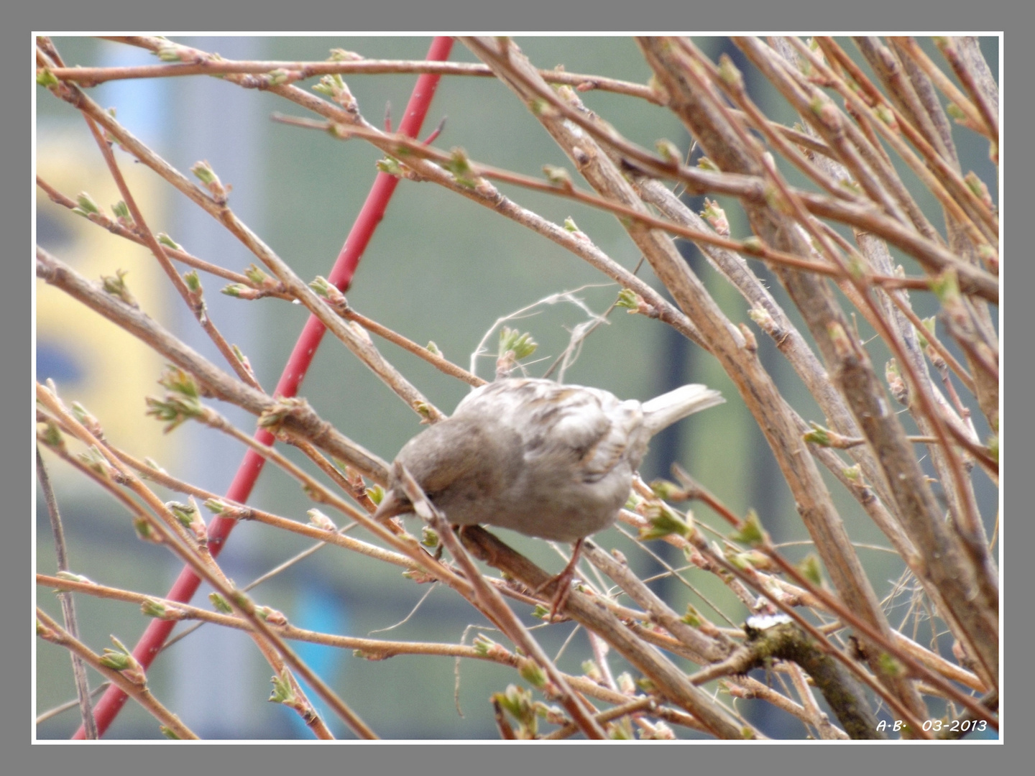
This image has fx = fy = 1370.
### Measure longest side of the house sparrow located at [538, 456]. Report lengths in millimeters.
About 135 millimeters

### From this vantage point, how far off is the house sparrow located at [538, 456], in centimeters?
About 53.9 centimeters

